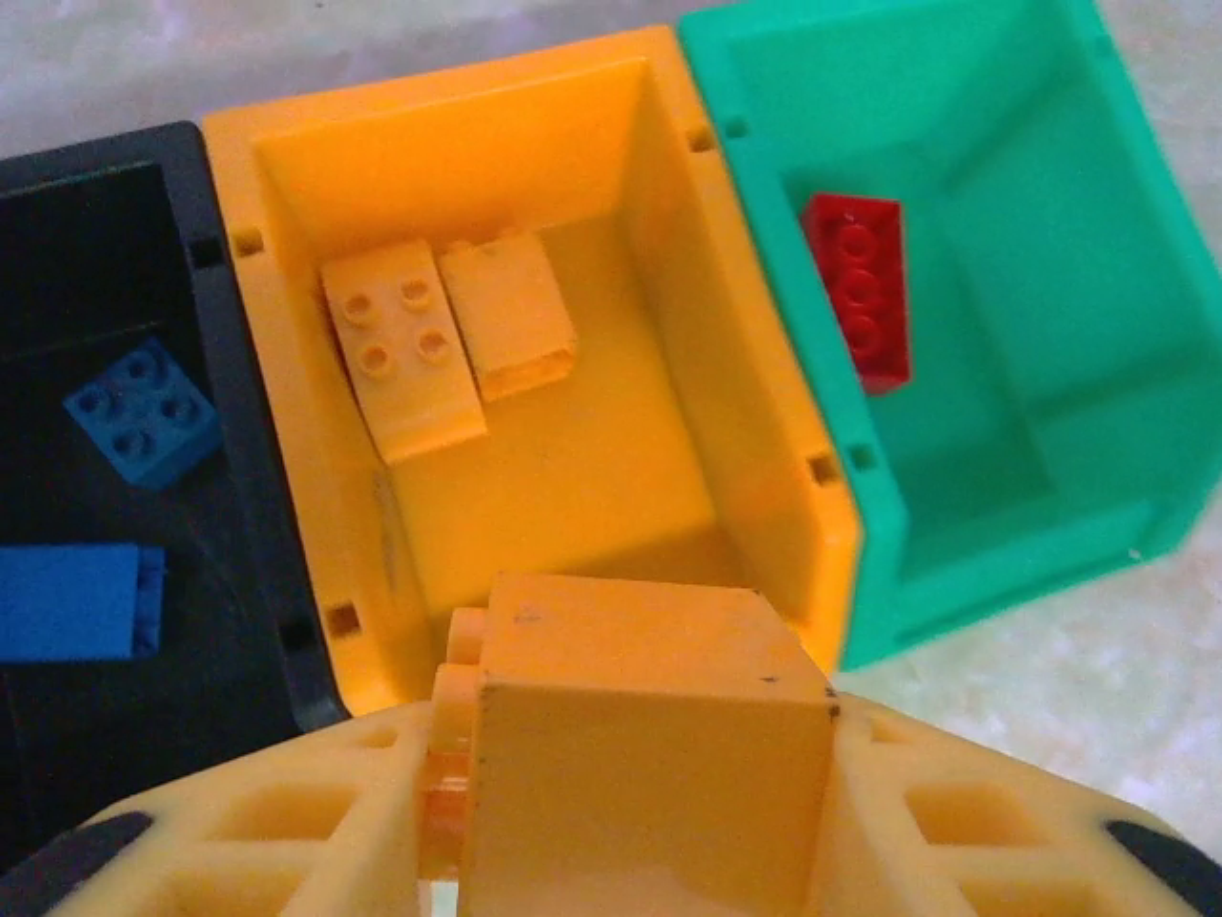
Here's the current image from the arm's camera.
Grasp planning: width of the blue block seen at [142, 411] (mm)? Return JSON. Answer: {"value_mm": 31}
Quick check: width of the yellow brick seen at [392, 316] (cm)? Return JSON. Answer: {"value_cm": 3.1}
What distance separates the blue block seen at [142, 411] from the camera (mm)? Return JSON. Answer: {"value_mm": 217}
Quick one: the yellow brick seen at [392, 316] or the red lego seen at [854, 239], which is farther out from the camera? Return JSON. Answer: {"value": "red lego"}
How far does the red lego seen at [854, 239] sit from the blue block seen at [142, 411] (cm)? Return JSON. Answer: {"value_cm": 22.9}
